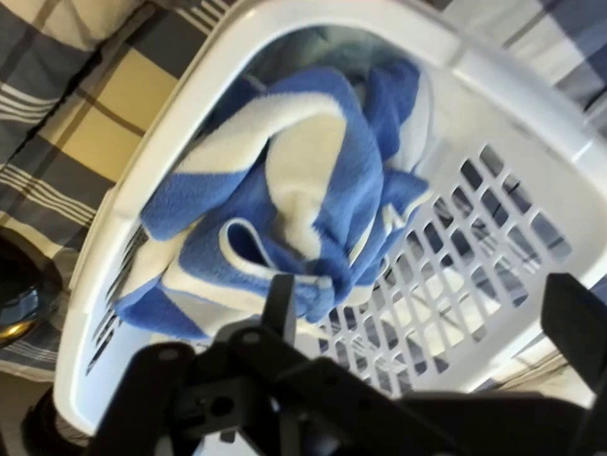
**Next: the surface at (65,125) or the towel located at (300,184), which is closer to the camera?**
towel located at (300,184)

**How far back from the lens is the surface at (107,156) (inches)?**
23

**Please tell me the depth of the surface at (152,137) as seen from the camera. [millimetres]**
335

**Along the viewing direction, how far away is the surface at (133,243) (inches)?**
16

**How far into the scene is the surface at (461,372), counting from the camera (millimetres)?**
516

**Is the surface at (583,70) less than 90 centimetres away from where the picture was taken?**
Yes

